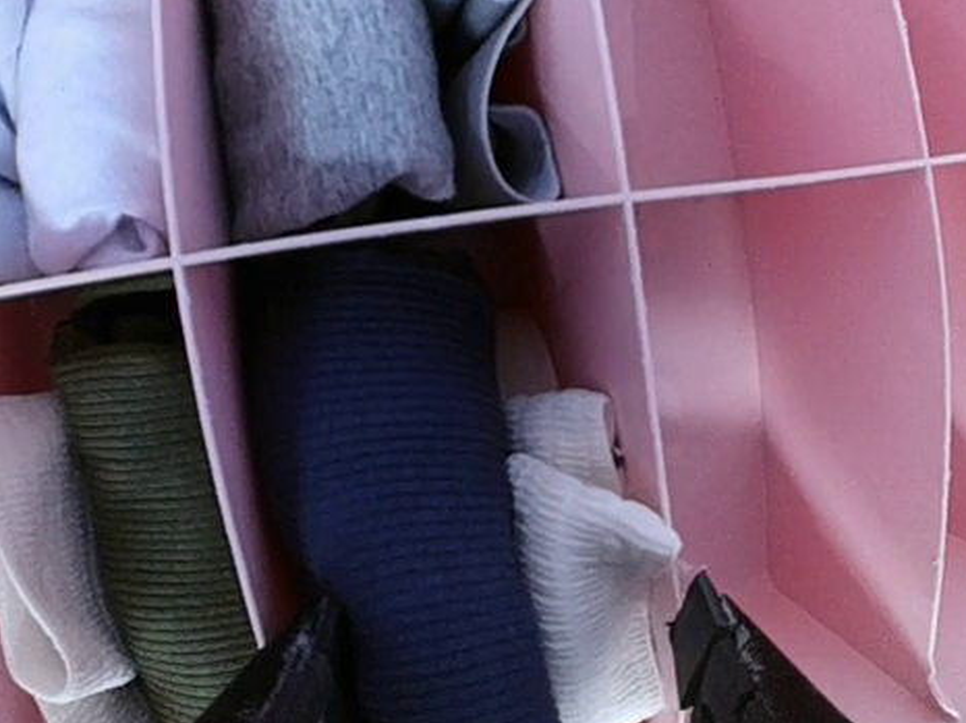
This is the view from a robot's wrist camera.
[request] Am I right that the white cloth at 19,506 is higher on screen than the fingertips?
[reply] Yes.
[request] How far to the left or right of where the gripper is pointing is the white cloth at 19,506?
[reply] Roughly 8.0 cm to the left.
